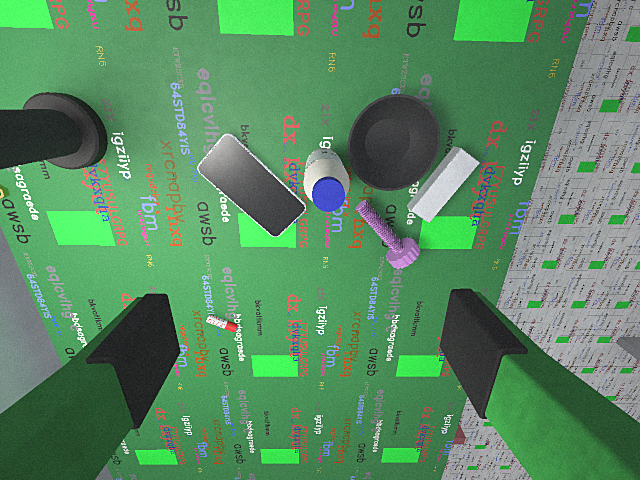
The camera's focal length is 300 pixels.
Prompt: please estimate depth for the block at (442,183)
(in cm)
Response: Roughly 39.4 centimetres from the viewpoint.

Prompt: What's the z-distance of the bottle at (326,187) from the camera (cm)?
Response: It's 26.5 centimetres away.

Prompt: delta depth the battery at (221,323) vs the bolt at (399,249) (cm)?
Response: 7.1 centimetres behind.

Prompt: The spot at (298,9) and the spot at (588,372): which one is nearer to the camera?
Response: The spot at (298,9), by the look of it.

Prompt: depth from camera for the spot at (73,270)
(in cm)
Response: Roughly 46.4 centimetres.

